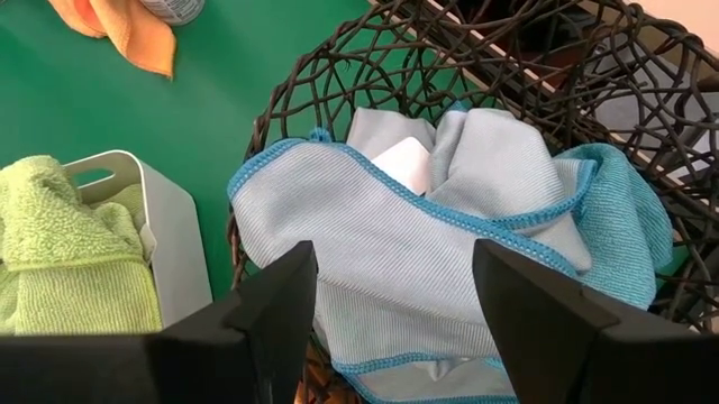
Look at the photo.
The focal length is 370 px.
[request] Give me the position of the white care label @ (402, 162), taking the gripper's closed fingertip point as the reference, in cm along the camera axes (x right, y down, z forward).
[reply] 1.5, -4.2, 10.0
